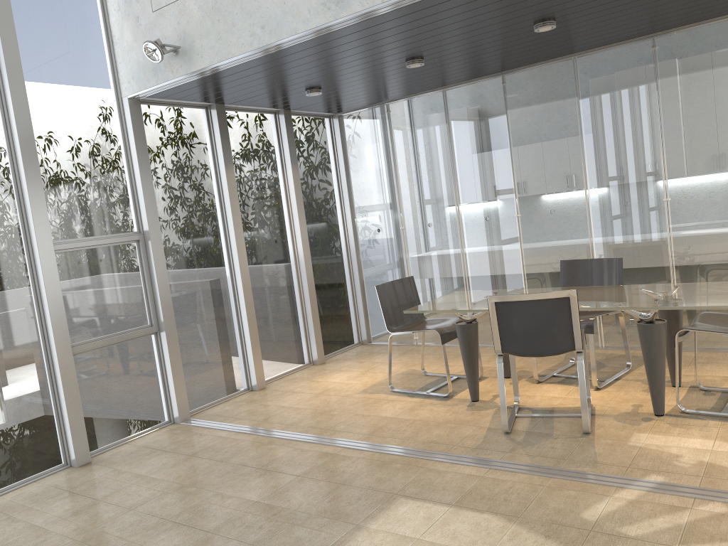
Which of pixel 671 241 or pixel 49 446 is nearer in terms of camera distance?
pixel 49 446

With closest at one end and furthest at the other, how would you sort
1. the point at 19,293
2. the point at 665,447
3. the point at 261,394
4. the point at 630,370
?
the point at 665,447, the point at 19,293, the point at 630,370, the point at 261,394

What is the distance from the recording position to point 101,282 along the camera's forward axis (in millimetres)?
4867

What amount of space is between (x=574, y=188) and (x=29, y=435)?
4.90 meters

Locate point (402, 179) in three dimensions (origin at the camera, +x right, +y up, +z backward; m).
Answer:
(0.42, 1.01, -6.83)

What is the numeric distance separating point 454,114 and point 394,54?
70.5 inches

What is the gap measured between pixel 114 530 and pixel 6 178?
249 centimetres

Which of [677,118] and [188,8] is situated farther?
[677,118]

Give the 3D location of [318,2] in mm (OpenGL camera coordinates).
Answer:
(-273, 1635, -3811)

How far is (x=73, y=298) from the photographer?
4.68m

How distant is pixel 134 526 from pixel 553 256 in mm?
4291

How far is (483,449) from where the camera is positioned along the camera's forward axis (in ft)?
12.8

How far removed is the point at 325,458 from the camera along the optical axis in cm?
410

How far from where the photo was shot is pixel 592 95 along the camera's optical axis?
5620 mm

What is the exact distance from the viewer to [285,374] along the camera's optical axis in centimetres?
646

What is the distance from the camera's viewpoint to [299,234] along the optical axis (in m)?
6.60

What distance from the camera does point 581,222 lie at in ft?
19.2

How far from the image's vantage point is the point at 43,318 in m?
4.46

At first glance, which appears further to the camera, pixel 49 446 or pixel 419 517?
pixel 49 446

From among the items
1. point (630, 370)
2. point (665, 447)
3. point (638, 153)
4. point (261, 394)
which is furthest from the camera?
point (261, 394)

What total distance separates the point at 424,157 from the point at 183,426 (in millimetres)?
3591

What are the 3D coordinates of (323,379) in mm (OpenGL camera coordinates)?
(-397, -1031, -6116)

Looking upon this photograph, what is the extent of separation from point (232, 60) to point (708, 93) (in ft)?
12.4
